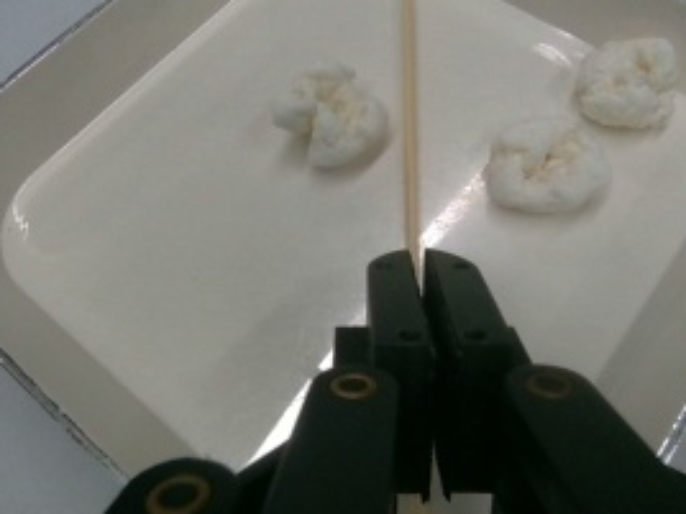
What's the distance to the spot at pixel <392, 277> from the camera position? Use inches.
3.6
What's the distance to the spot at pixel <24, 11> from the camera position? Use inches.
6.4
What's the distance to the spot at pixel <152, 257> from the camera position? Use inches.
5.0
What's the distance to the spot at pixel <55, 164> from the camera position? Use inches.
5.4
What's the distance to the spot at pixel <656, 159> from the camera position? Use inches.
5.0
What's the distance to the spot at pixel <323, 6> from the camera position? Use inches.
6.0
